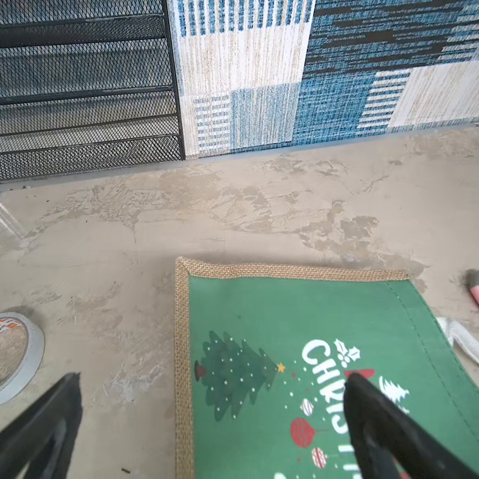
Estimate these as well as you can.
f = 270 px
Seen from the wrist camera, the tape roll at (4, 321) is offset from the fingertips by 10.2 in left.
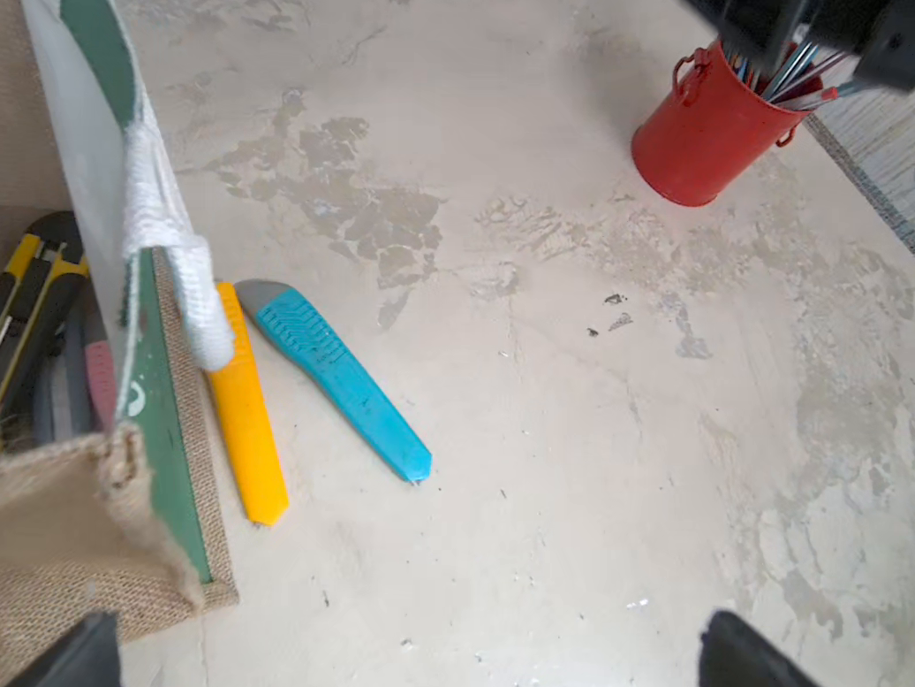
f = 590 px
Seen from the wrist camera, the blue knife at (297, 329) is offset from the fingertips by 2.9 in left.
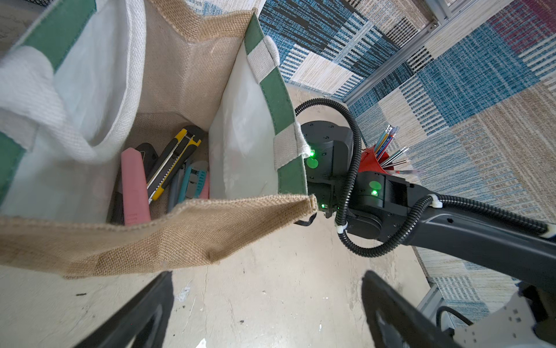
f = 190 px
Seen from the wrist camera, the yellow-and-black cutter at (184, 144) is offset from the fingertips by 5.7 in left.
